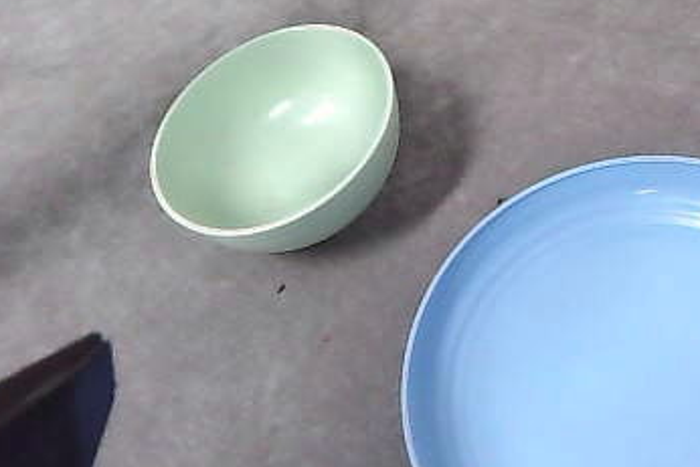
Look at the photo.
[INFO] the bowl at (274, 140) vs the plate at (658, 391) gripper proximity: the plate
